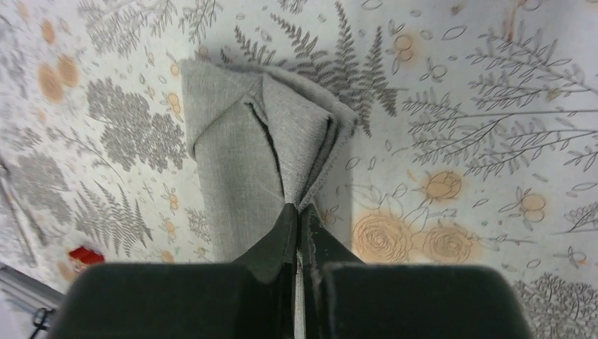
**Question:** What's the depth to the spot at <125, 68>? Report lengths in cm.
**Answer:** I'd estimate 26 cm.

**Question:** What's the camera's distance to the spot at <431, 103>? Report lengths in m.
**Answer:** Around 0.17 m.

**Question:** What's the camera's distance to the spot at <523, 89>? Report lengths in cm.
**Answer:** Maybe 15 cm.

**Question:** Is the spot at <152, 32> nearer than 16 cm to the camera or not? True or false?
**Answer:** False.

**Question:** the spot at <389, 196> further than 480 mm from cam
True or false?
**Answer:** False.

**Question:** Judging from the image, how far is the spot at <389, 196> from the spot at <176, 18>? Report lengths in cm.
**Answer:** About 20 cm apart.

